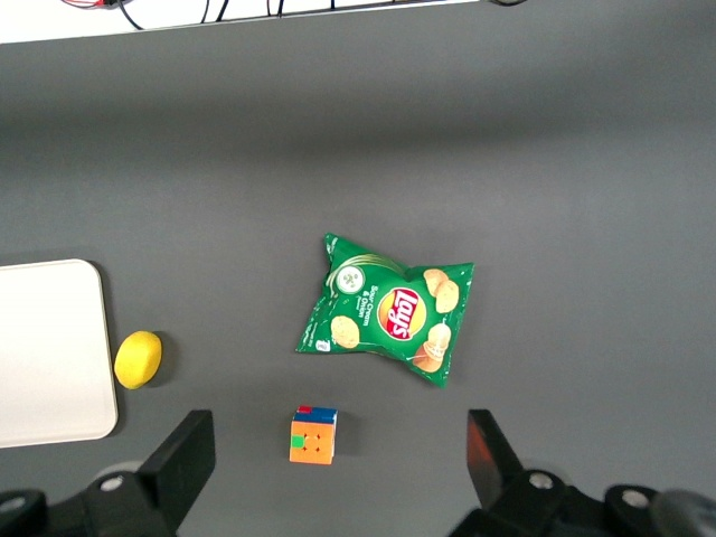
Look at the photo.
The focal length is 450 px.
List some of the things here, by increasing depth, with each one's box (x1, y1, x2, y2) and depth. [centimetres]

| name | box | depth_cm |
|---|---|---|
| green chip bag | [296, 234, 474, 387] | 54.9 |
| orange puzzle cube | [290, 406, 337, 464] | 56.6 |
| yellow lemon | [114, 331, 162, 389] | 58.5 |

